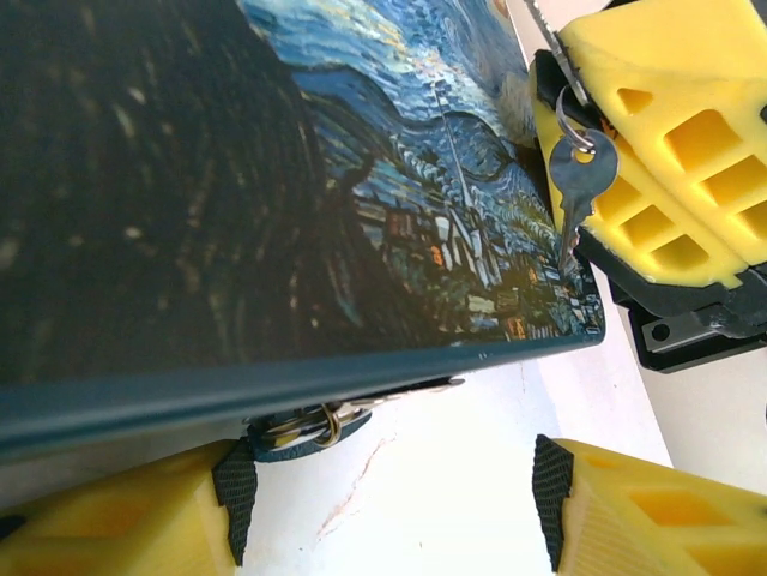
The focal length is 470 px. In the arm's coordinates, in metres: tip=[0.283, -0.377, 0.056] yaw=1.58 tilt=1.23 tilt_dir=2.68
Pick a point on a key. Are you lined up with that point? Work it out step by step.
Key: pixel (581, 180)
Spot straight below the gripper: (260, 483)
Error right in the image ≈ 0.002 m
Error up in the image ≈ 0.050 m
Image right, in the arm's axes = (cos(yaw), sin(yaw)) = (cos(1.58), sin(1.58)) = (-0.009, 1.000)
Image up, in the arm's axes = (-sin(yaw), cos(yaw)) = (-1.000, -0.009)
Move = error right × image right + error up × image up = 0.002 × (-0.009, 1.000) + 0.050 × (-1.000, -0.009) = (-0.050, 0.002) m
New position = tip + move = (0.283, -0.377) + (-0.050, 0.002) = (0.233, -0.375) m
Length of the move = √((-0.050)² + 0.002²) = 0.050 m
Lined up (within 0.02 m)? 0.050 ≥ 0.02, so no
